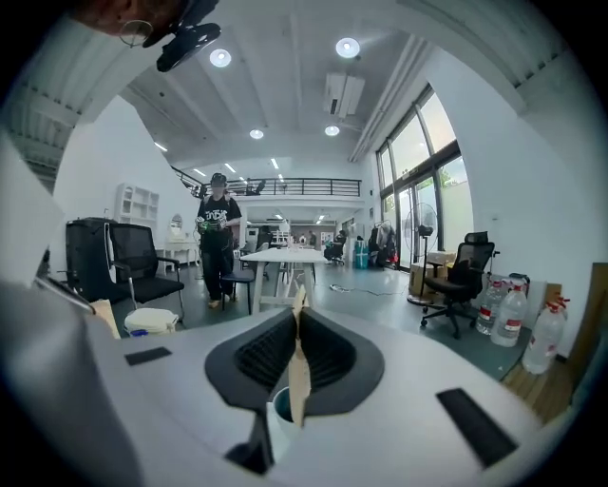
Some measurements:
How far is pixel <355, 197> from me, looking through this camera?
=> 5.56 metres
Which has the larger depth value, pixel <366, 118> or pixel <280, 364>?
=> Pixel <366, 118>
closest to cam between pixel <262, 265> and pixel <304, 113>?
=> Pixel <262, 265>
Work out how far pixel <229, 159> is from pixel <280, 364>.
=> 7.53 metres
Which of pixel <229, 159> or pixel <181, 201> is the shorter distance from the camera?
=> Pixel <181, 201>
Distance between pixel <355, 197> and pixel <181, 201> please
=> 6.13 metres
